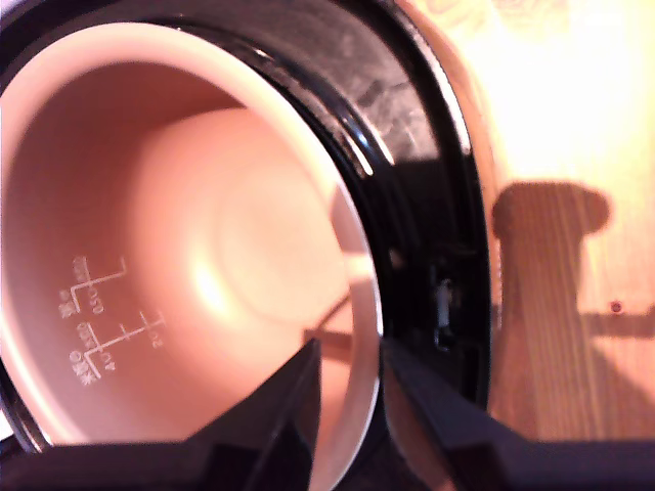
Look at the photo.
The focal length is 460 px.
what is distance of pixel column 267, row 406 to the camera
9 centimeters
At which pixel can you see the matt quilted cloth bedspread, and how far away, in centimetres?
I don't see a matt quilted cloth bedspread.
